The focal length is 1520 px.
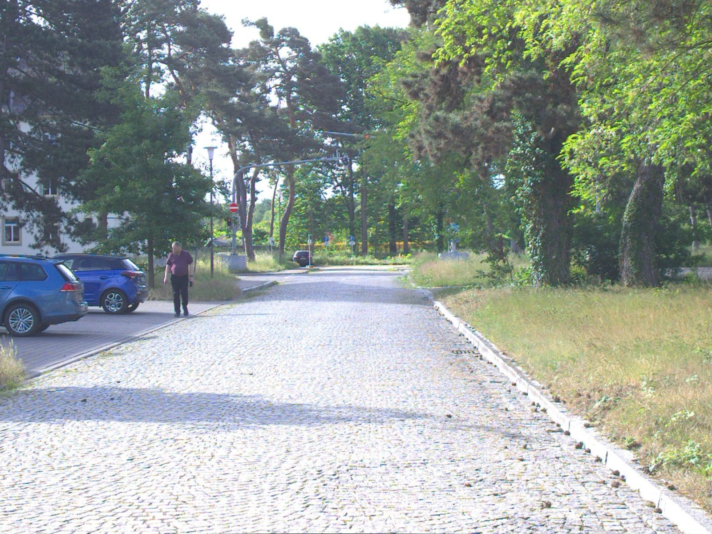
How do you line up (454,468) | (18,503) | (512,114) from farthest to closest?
(512,114), (454,468), (18,503)

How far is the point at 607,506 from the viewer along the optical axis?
9.15 metres

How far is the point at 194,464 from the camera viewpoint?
1062 cm

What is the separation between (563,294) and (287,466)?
19073 millimetres

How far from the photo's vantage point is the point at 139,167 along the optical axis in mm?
48913

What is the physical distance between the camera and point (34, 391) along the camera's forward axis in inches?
668

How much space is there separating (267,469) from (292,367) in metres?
9.08

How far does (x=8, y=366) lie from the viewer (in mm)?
18586

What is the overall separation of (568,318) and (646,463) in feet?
44.0

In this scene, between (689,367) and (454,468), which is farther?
(689,367)

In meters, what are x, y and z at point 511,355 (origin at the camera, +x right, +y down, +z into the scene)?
(2.12, 1.20, 20.73)

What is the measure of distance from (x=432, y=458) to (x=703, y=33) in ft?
25.5

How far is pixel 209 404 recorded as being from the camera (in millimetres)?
15004

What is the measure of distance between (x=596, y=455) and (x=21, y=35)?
4617 cm

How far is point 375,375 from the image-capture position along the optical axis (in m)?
18.4

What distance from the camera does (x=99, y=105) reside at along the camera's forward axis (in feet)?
187

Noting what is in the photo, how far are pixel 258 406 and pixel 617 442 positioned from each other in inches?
175

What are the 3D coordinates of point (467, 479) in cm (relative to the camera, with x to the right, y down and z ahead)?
(74, 139, 1009)

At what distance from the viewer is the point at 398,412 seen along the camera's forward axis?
14147 mm

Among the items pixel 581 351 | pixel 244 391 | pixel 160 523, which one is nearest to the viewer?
pixel 160 523

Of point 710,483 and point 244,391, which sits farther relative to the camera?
point 244,391

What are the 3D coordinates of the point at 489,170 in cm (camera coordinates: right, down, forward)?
(345, -248, 3958)
